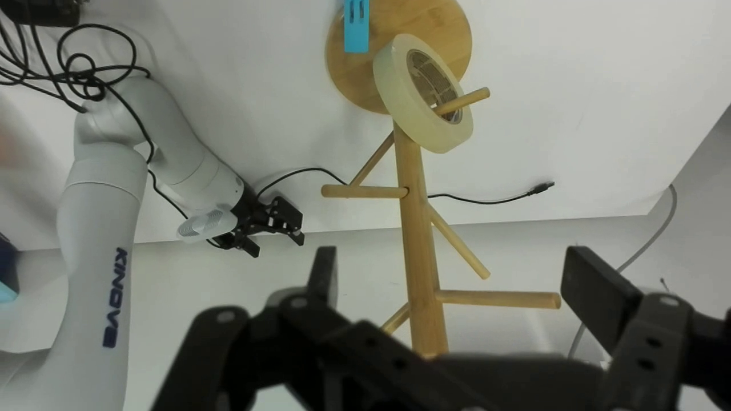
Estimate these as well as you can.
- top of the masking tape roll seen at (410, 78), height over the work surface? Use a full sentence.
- The top of the masking tape roll seen at (410, 78) is 17.4 centimeters above the work surface.
